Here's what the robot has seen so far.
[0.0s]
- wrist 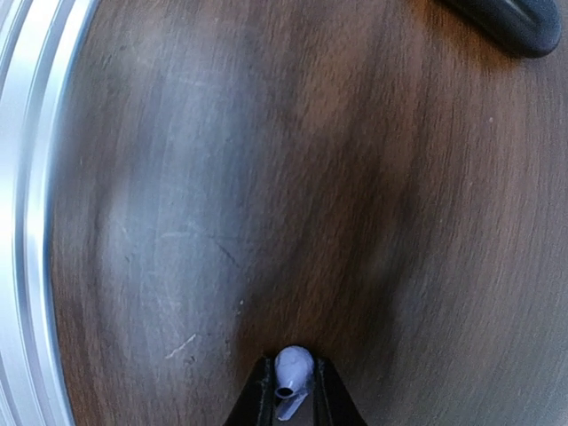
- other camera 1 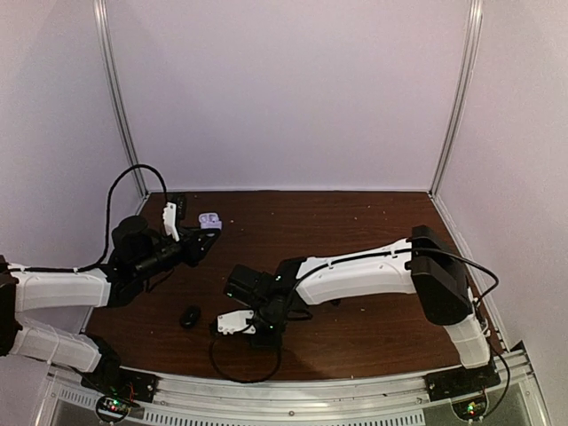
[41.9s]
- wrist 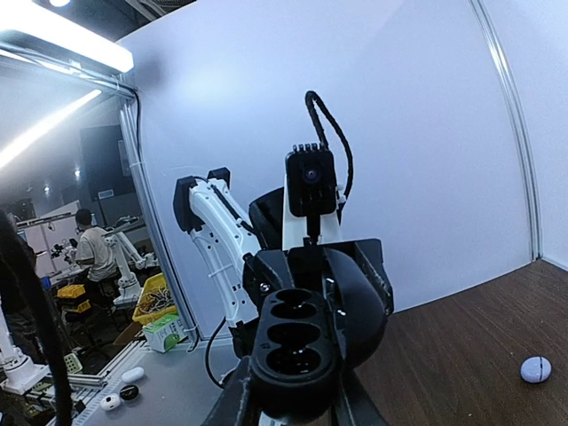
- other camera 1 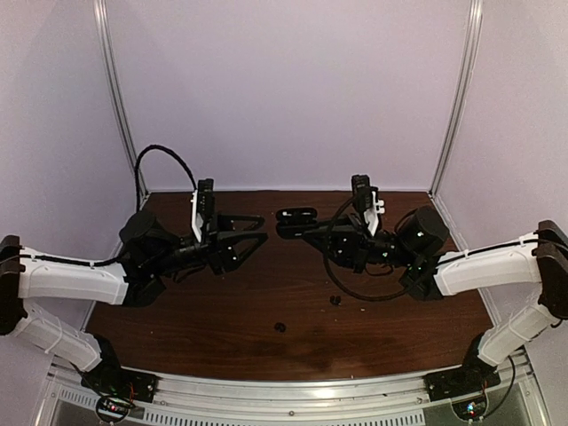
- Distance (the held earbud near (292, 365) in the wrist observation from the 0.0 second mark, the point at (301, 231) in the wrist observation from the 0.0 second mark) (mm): 42
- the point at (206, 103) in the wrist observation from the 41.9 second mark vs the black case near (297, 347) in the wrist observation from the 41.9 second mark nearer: black case near (297, 347) in the wrist observation from the 41.9 second mark
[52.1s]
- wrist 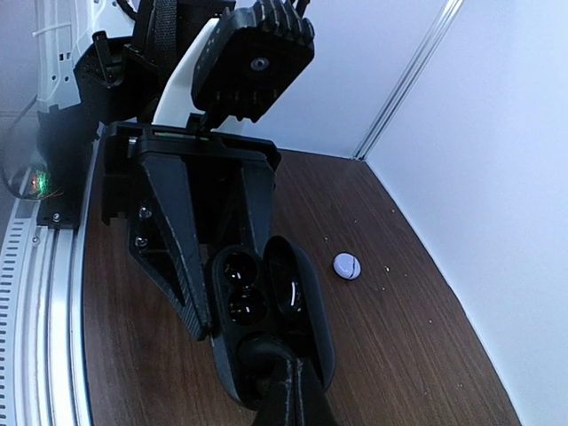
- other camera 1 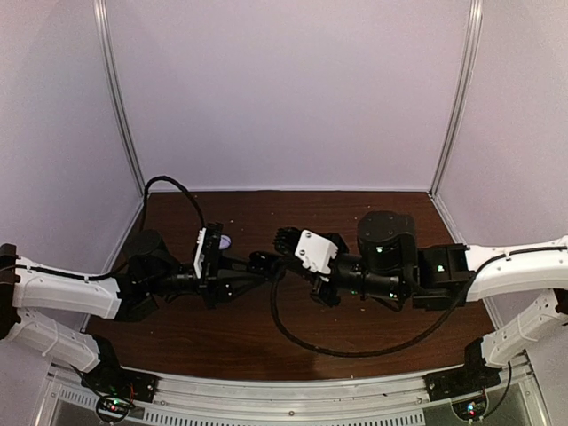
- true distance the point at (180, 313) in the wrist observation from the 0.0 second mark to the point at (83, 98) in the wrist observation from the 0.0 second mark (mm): 82
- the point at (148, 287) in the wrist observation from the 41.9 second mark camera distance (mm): 1082
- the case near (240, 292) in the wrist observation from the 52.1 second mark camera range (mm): 111
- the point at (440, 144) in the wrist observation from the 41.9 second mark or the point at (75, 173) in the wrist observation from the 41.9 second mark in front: point at (440, 144) in the wrist observation from the 41.9 second mark
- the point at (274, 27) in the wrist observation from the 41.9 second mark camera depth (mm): 657
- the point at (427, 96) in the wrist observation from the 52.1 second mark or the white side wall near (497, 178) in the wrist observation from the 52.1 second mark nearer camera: white side wall near (497, 178) in the wrist observation from the 52.1 second mark
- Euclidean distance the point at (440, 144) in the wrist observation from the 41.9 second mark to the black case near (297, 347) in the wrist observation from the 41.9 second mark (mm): 723
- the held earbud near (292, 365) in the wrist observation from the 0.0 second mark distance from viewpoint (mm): 84
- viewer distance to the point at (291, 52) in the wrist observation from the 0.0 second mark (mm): 85
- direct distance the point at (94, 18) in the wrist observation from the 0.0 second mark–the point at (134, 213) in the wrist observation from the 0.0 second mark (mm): 78
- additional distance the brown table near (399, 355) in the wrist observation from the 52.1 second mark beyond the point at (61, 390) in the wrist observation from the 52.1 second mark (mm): 215
